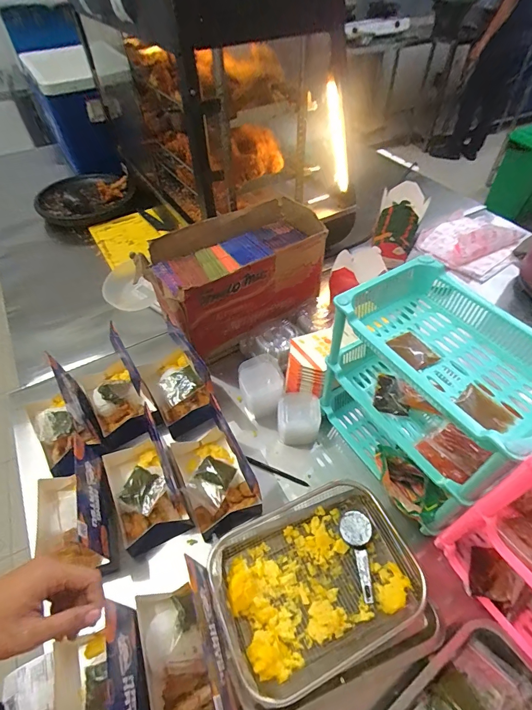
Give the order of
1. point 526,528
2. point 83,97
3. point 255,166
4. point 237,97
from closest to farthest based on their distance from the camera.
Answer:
point 526,528 < point 237,97 < point 255,166 < point 83,97

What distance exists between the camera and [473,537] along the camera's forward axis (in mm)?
617

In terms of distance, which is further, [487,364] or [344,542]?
[344,542]

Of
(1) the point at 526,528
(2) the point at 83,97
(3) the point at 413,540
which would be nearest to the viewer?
(1) the point at 526,528

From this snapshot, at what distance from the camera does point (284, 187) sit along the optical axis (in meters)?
1.006

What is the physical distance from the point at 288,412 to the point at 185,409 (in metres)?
0.217

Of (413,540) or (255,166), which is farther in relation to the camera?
(255,166)

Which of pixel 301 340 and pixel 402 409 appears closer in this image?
pixel 402 409

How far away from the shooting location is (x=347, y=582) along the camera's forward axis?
0.590 meters

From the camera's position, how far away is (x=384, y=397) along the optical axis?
0.652 m

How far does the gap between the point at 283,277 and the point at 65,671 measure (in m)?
0.763

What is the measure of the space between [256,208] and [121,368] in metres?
0.503

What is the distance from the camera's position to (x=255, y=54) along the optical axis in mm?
864

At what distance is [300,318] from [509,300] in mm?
701

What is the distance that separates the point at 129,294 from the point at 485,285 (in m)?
1.035

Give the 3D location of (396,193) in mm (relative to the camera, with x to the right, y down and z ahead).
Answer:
(369, -455, 1040)

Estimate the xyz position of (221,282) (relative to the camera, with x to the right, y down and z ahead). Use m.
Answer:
(-0.090, -0.146, 0.745)

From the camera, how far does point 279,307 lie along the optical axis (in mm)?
875

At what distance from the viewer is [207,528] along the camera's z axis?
608mm

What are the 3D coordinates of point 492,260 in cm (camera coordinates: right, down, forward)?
(70.0, -29.1, 113.9)

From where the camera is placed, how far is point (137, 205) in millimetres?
1301

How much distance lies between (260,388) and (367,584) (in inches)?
14.97

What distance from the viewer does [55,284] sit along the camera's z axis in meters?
1.250
